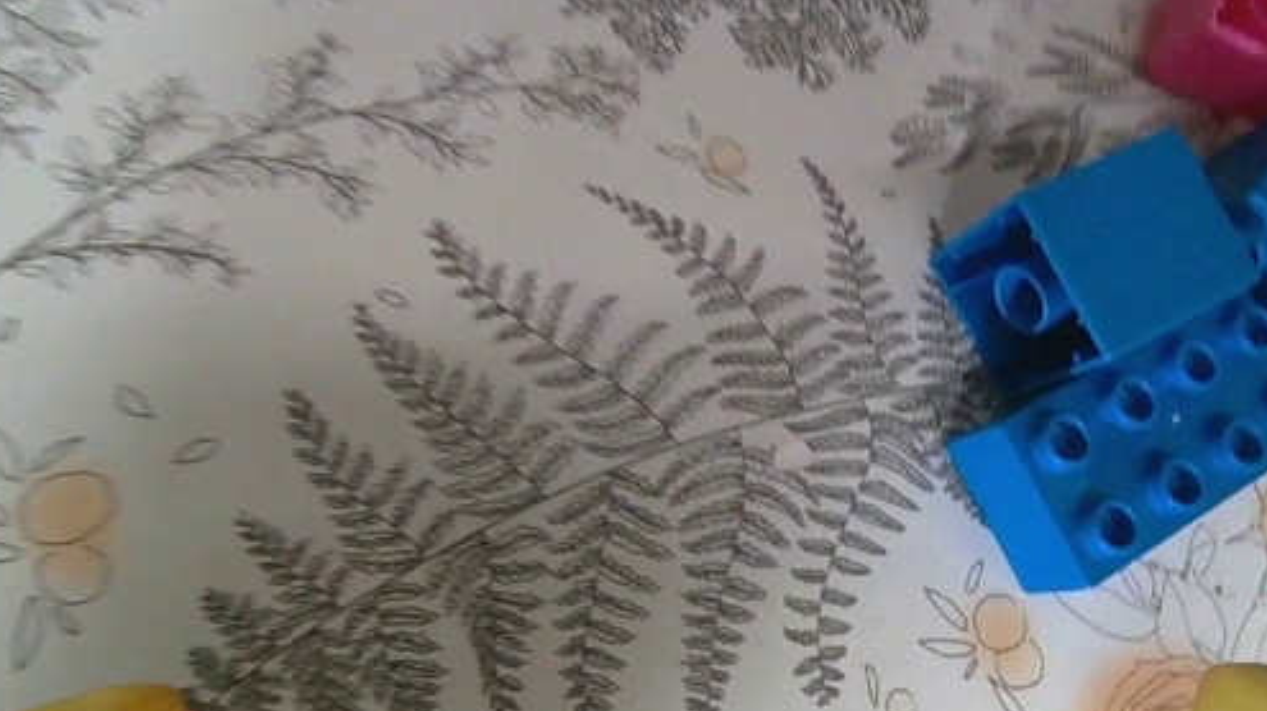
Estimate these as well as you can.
point-to-point distance the blue brick at 1117,251–the pink lego at 1250,21 = 77 mm
estimated width of the blue brick at 1117,251 = 31 mm
